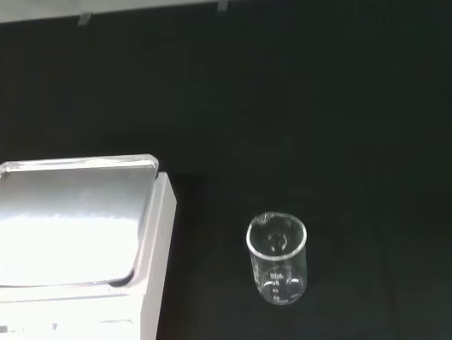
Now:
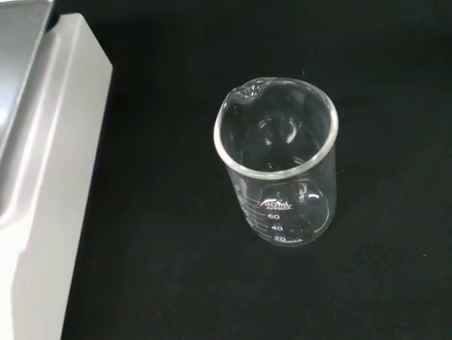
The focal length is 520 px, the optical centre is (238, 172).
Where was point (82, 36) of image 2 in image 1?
[167, 183]
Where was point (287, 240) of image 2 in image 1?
[280, 299]
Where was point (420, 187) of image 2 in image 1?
[352, 275]
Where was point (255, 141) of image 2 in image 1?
[266, 246]
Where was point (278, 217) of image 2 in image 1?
[276, 283]
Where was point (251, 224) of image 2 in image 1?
[260, 291]
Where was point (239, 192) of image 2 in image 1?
[256, 269]
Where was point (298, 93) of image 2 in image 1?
[288, 221]
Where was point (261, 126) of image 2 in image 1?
[269, 238]
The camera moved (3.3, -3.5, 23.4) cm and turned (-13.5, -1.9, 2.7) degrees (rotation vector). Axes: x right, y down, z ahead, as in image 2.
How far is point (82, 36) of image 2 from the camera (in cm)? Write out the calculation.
Same point in image 1: (167, 183)
Lens distortion: small
Corrected for the turn = (167, 183) rotated by (13.5, 1.9, -2.7) degrees = (181, 62)
Disparity in x = 181 − 82 = 99 px
Pixels from centre = 181 − 238 = -57 px
Depth = (focal length × move right − pixels from centre × move ahead) ÷ disparity = (520 × 3.3 − (-57) × 23.4) ÷ 99 = (1716 − (-1333.8)) ÷ 99 = 3049.8 ÷ 99 = 30.8 cm
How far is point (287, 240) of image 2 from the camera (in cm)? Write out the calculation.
Same point in image 1: (280, 299)
Lens distortion: small
Corrected for the turn = (280, 299) rotated by (13.5, 1.9, -2.7) degrees = (299, 172)
Disparity in y = 172 − 240 = -68 px
Pixels from centre = 172 − 172 = 0 px
Depth = (focal length × move down − pixels from centre × move ahead) ÷ disparity = (520 × (-3.5) − 0 × 23.4) ÷ (-68) = (-1820 − 0) ÷ (-68) = -1820 ÷ (-68) = 26.8 cm
